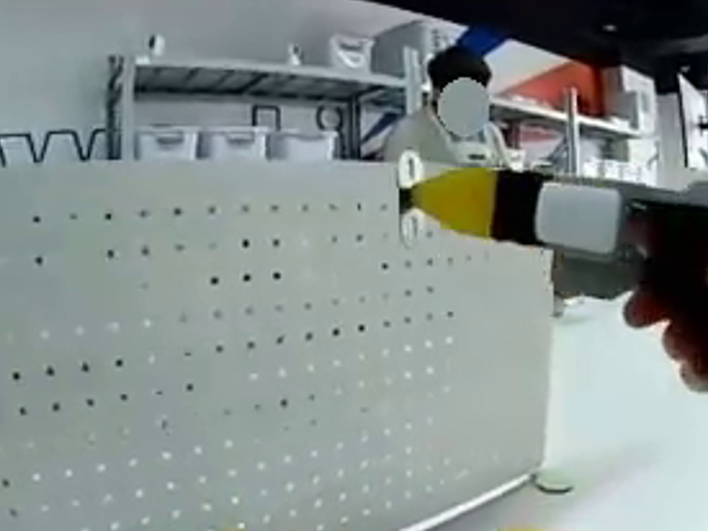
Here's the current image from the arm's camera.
Relative to the camera, pixel <431, 372> sits at a depth of 51.1 centimetres.
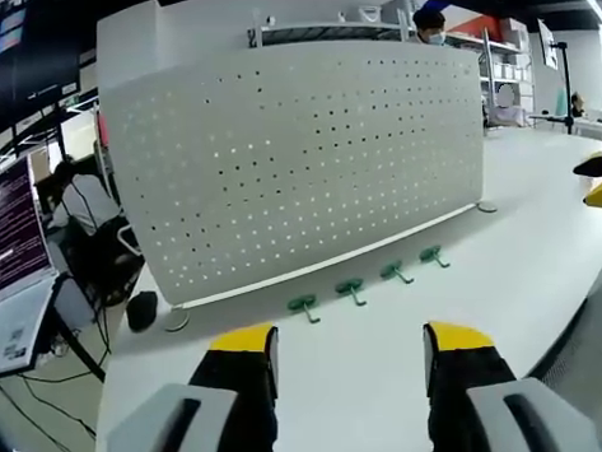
Relative to the camera, pixel <472, 317> sits at a depth of 28.0 centimetres.
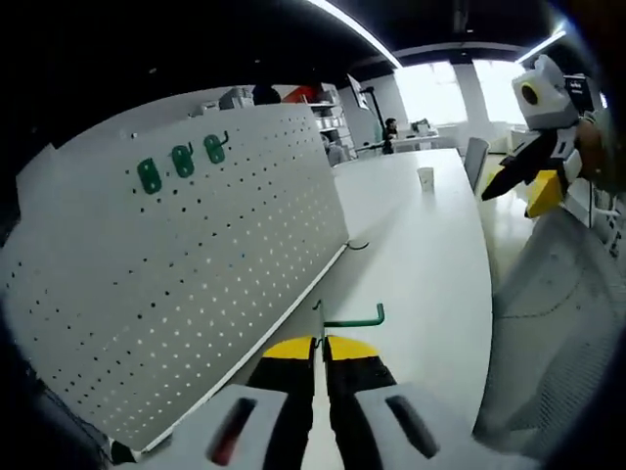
Relative to the camera, pixel <232, 142> sits at a depth of 26.6 centimetres.
